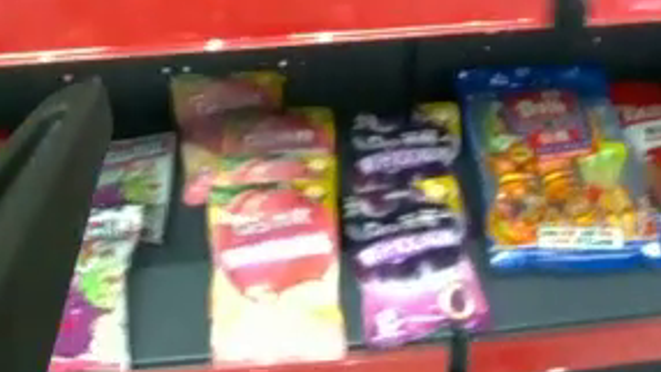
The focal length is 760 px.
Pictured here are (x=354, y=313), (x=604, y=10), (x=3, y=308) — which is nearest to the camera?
(x=3, y=308)

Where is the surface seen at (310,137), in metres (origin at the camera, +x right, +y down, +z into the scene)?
(-0.019, -0.048, 0.760)

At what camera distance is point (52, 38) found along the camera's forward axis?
328 mm

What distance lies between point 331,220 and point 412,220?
0.08 m

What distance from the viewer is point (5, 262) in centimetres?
9.1

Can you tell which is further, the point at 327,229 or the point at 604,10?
the point at 327,229

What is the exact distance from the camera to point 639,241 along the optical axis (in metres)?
0.68

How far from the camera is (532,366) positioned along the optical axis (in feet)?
2.23

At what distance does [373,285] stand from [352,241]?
51 mm

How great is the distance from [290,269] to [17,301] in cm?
58.2

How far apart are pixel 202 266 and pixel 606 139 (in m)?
0.41

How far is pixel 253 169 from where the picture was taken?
0.72m

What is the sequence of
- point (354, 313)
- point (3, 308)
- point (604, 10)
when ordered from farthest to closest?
point (354, 313)
point (604, 10)
point (3, 308)

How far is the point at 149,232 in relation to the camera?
70.5cm

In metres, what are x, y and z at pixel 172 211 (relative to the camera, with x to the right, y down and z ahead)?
(-0.150, 0.025, 0.729)

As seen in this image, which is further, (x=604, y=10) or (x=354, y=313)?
(x=354, y=313)

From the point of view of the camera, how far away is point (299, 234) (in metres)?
0.68

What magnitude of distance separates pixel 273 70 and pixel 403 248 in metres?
0.24

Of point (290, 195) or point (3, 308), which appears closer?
point (3, 308)

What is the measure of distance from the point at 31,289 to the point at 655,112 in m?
0.79

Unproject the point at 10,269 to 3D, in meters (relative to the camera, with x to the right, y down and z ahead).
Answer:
(-0.038, 0.010, 0.091)

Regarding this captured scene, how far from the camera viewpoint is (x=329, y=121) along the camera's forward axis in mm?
776

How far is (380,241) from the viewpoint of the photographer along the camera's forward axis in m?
0.70
